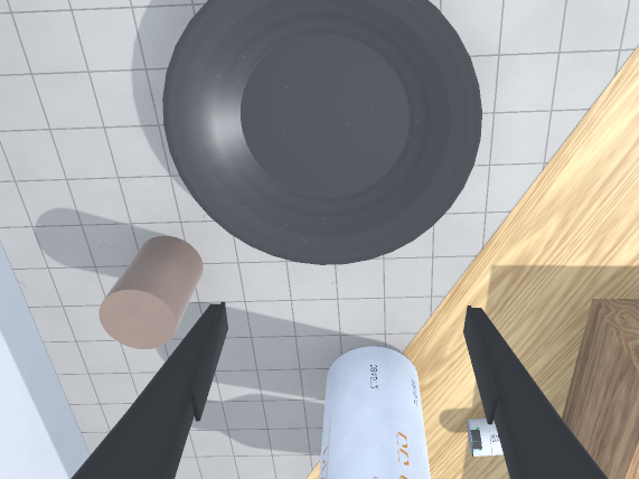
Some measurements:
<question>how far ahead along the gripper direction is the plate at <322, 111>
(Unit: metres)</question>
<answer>0.164 metres</answer>
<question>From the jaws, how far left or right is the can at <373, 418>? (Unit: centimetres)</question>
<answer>Right: 1.4 centimetres</answer>
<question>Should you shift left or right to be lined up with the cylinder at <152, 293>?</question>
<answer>Left</answer>
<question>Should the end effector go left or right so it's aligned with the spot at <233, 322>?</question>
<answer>Left</answer>
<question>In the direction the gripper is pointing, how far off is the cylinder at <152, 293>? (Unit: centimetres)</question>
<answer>11.2 centimetres</answer>
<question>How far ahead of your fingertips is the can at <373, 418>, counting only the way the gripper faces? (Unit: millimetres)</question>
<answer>98 millimetres</answer>
